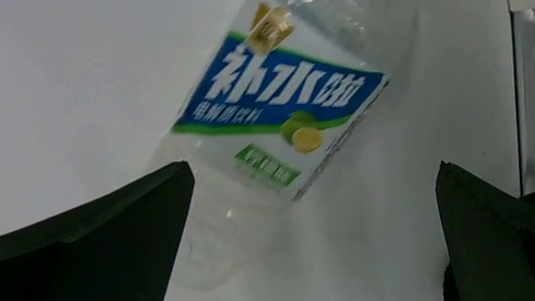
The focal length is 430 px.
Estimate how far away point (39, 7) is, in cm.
20.7
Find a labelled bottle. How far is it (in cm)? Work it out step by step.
Location: (315, 43)
Edge pixels: (227, 36), (358, 119)
Size in pixels = √((358 - 227)² + (119 - 36)²) = 155 px
Actual size ≈ 5.7 cm
Depth = focal length × actual size / size in pixels = 430 × 5.7 / 155 = 15.8 cm
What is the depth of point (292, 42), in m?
0.149
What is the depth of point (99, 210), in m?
0.101
